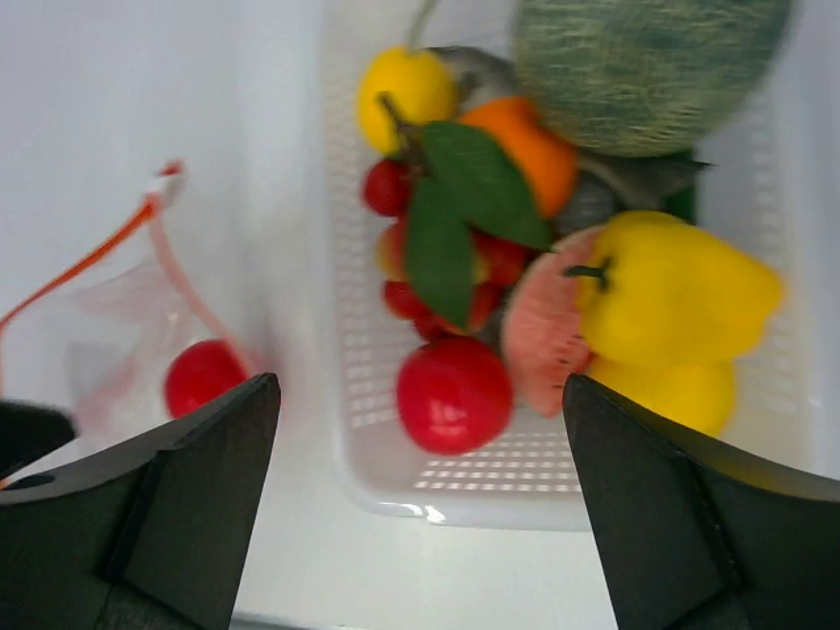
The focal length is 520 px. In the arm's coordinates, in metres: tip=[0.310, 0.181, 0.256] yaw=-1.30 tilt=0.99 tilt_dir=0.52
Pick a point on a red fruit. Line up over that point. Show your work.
Red fruit: pixel (453, 383)
Going straight down, the gripper lands at: (530, 370)
Error right in the image ≈ -0.041 m
Error up in the image ≈ -0.006 m
Image right, in the arm's axes = (cos(yaw), sin(yaw)) = (cos(-1.30), sin(-1.30)) = (0.267, -0.964)
Image up, in the arm's axes = (-sin(yaw), cos(yaw)) = (0.964, 0.267)
Move = error right × image right + error up × image up = -0.041 × (0.267, -0.964) + (-0.006) × (0.964, 0.267) = (-0.017, 0.038) m
New position = tip + move = (0.310, 0.181) + (-0.017, 0.038) = (0.293, 0.219) m
Length of the move = √((-0.017)² + 0.038²) = 0.042 m
Lined up to begin with (within 0.02 m)? 0.042 ≥ 0.02, so no
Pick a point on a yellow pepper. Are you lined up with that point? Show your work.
Yellow pepper: pixel (670, 295)
Going straight down, the gripper lands at: (530, 370)
Error right in the image ≈ 0.076 m
Error up in the image ≈ 0.035 m
Image right, in the arm's axes = (cos(yaw), sin(yaw)) = (cos(-1.30), sin(-1.30)) = (0.267, -0.964)
Image up, in the arm's axes = (-sin(yaw), cos(yaw)) = (0.964, 0.267)
Move = error right × image right + error up × image up = 0.076 × (0.267, -0.964) + 0.035 × (0.964, 0.267) = (0.054, -0.064) m
New position = tip + move = (0.310, 0.181) + (0.054, -0.064) = (0.364, 0.117) m
Length of the move = √(0.054² + (-0.064)²) = 0.084 m
Lined up (within 0.02 m)? 0.084 ≥ 0.02, so no
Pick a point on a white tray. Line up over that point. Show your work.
White tray: pixel (768, 197)
Going straight down, the gripper lands at: (530, 370)
Error right in the image ≈ 0.126 m
Error up in the image ≈ 0.085 m
Image right, in the arm's axes = (cos(yaw), sin(yaw)) = (cos(-1.30), sin(-1.30)) = (0.267, -0.964)
Image up, in the arm's axes = (-sin(yaw), cos(yaw)) = (0.964, 0.267)
Move = error right × image right + error up × image up = 0.126 × (0.267, -0.964) + 0.085 × (0.964, 0.267) = (0.116, -0.099) m
New position = tip + move = (0.310, 0.181) + (0.116, -0.099) = (0.426, 0.082) m
Length of the move = √(0.116² + (-0.099)²) = 0.153 m
Lined up to begin with (within 0.02 m)? 0.153 ≥ 0.02, so no
